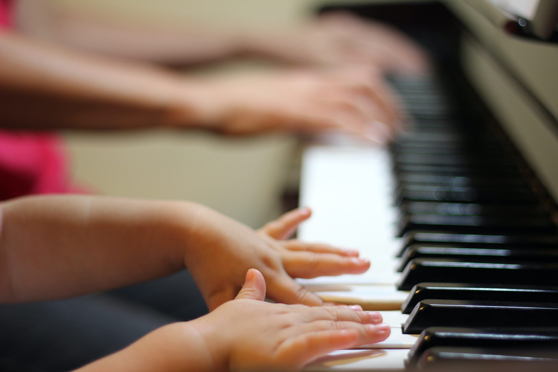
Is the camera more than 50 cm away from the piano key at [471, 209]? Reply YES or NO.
NO
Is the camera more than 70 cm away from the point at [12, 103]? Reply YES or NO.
NO
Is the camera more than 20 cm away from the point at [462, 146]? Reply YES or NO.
YES
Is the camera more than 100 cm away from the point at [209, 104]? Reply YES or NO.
NO
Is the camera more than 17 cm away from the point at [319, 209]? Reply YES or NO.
YES
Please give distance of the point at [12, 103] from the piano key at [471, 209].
30.3 cm
